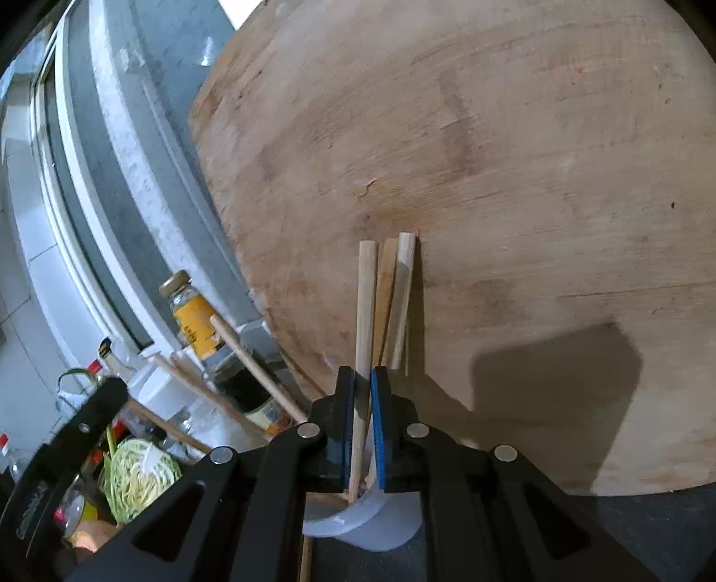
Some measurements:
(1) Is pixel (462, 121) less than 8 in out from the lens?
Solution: yep
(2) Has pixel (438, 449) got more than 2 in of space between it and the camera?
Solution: yep
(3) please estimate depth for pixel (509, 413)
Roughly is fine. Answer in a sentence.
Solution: It's roughly 5 in from the lens.
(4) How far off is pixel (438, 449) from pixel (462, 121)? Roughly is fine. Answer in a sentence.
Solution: It's about 4 in.
